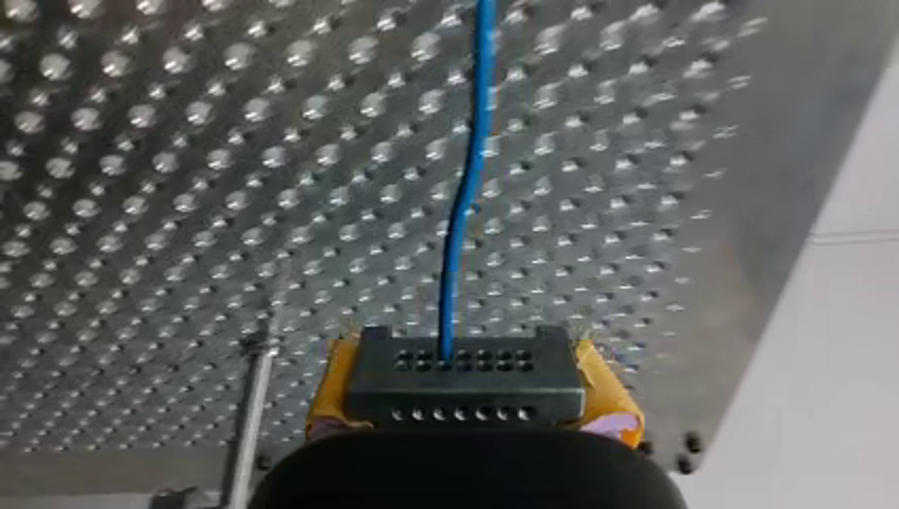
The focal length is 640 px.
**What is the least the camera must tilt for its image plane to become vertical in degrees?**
about 44 deg

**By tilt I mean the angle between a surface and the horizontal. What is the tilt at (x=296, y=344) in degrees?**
about 0 deg

